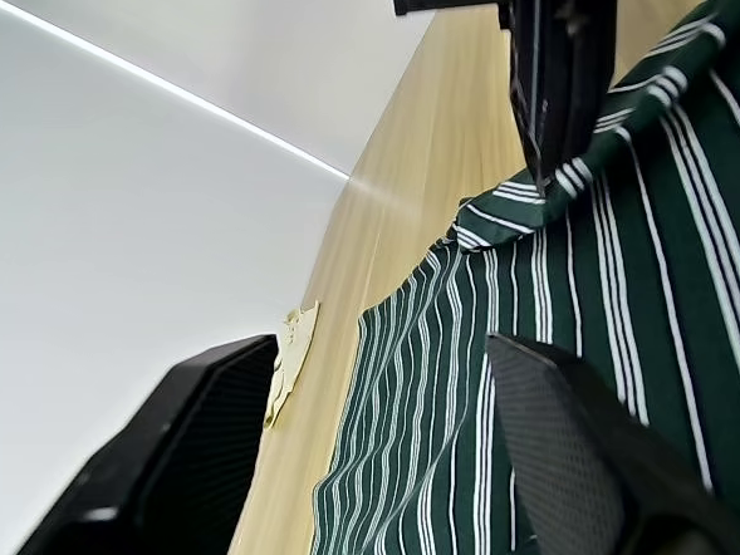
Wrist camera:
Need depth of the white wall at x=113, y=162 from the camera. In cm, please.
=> 75.4 cm
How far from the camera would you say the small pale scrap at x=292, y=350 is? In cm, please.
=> 69.7 cm
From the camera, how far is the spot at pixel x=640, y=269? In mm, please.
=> 139 mm
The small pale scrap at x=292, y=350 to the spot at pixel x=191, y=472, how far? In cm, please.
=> 65.6 cm
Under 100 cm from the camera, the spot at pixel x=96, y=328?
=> Yes
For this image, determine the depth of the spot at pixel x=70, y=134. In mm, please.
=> 734 mm
